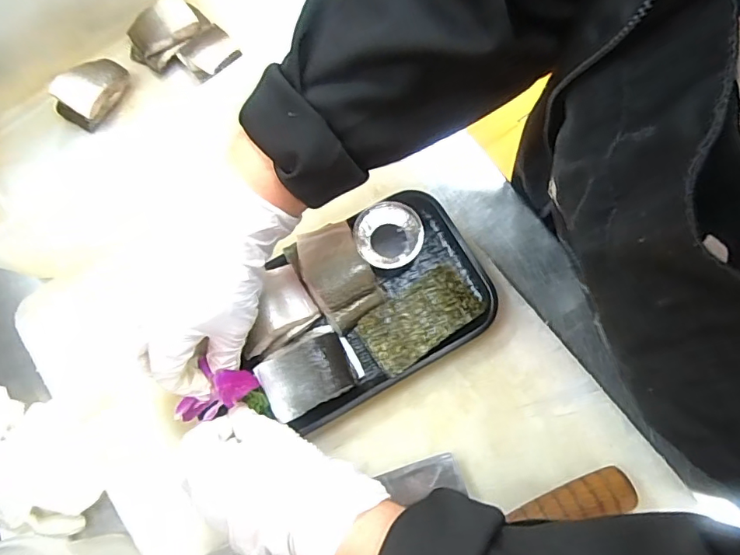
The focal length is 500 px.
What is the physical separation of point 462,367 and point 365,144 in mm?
195

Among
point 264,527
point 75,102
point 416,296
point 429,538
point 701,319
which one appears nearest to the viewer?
point 701,319

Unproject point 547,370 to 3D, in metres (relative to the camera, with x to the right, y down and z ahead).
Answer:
(0.139, 0.073, 0.392)

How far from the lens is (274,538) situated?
273mm

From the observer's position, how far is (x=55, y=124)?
0.489 m

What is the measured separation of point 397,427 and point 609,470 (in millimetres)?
153

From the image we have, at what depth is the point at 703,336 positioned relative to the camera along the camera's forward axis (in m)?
0.178

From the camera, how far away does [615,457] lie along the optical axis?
0.375 m

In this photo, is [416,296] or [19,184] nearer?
[416,296]

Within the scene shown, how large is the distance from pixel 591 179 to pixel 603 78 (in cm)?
4.5

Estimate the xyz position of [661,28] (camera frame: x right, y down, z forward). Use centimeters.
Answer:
(10.6, -9.1, 18.2)

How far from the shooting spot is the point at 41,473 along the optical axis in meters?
0.370

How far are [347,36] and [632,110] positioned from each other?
0.484 ft

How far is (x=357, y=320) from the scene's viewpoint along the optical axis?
1.255ft

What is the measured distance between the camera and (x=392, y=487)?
14.36 inches

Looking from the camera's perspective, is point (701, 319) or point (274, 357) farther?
point (274, 357)

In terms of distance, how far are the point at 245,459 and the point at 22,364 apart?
0.244m

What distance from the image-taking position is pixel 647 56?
0.621ft

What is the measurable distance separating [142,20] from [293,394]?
40.8 centimetres

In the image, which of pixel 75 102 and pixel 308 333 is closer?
pixel 308 333

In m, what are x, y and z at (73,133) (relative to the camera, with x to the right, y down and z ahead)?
(-0.289, -0.140, 0.487)

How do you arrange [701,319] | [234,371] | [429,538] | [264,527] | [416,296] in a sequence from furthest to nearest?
[416,296]
[234,371]
[264,527]
[429,538]
[701,319]

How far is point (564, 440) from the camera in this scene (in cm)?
37.9
